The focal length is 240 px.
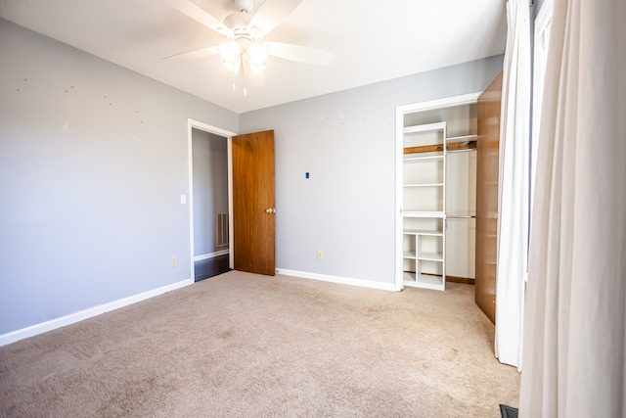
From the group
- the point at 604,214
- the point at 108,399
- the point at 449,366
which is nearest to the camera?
the point at 604,214

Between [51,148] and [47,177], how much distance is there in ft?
0.84

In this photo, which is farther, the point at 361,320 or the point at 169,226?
the point at 169,226

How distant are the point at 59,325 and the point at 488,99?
4343 millimetres

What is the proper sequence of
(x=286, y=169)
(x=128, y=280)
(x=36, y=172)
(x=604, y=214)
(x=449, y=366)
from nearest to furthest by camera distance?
1. (x=604, y=214)
2. (x=449, y=366)
3. (x=36, y=172)
4. (x=128, y=280)
5. (x=286, y=169)

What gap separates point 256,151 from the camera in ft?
12.0

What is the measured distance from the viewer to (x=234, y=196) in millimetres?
3955

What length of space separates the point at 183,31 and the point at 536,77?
2.69m

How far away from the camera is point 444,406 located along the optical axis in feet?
4.21

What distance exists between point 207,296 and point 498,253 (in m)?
2.84

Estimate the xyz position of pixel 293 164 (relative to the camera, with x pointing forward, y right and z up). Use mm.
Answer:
(3547, -278, 642)

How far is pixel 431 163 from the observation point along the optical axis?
132 inches

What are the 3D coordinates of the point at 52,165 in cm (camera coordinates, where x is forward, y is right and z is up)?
(210, -225, 37)

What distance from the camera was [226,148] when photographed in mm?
5207

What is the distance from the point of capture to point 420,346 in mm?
1825

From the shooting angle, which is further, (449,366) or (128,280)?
(128,280)

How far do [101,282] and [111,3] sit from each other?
2.37 metres

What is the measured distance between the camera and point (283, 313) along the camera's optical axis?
2.36m

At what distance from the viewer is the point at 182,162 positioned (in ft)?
10.3

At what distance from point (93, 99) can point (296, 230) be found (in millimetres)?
2626

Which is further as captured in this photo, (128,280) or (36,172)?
(128,280)

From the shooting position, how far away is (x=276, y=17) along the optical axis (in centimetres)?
149

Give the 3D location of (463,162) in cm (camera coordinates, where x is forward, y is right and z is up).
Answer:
(319, 197, 62)
